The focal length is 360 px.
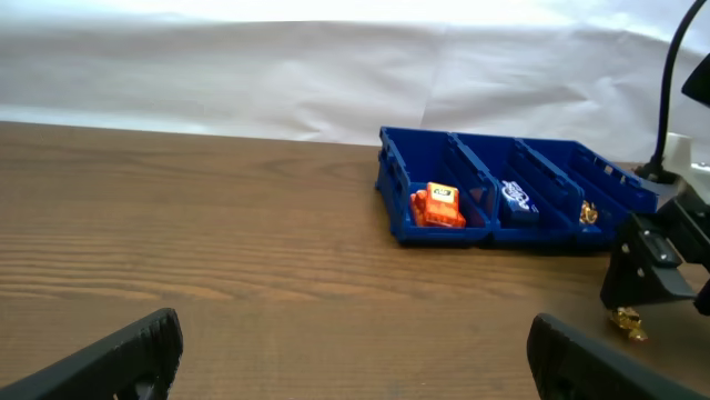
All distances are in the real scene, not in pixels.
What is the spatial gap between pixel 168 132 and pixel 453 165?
1.478 feet

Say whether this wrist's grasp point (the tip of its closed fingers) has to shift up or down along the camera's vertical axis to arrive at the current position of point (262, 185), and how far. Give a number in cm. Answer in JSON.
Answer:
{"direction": "up", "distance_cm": 5.7}

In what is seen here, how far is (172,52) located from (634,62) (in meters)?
0.728

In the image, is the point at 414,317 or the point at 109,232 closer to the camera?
the point at 414,317

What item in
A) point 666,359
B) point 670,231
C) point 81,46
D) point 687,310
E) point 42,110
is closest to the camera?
point 670,231

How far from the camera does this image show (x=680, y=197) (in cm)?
26.6

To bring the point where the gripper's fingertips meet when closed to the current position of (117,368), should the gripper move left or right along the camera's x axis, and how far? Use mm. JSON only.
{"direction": "left", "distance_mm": 50}

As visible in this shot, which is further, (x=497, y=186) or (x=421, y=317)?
(x=497, y=186)

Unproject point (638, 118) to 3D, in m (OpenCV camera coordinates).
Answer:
(0.527, -0.149, 0.644)

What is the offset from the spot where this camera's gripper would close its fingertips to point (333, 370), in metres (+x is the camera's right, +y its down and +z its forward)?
(-0.011, 0.090, 0.171)

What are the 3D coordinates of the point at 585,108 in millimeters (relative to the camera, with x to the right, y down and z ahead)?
(415, -161, 622)

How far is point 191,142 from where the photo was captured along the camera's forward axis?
562mm

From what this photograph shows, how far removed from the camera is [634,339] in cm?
32.2

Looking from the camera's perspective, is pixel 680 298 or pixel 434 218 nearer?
pixel 680 298

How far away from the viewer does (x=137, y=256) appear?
344 millimetres

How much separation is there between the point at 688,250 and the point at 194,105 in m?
0.601

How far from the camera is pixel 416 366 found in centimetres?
27.8

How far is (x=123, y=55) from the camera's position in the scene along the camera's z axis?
51.6 cm

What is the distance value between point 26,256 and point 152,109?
304 millimetres

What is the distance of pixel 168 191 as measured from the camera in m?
0.443

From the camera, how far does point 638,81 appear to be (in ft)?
1.981

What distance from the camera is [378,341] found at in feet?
0.963

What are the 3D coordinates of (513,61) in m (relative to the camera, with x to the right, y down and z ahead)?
(0.261, -0.219, 0.563)

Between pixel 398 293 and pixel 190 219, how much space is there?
24.1cm

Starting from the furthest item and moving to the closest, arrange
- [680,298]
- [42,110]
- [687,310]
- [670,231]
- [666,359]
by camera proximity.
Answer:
[42,110] → [687,310] → [666,359] → [670,231] → [680,298]

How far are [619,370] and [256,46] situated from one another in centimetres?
55.5

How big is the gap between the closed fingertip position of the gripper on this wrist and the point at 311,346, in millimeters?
204
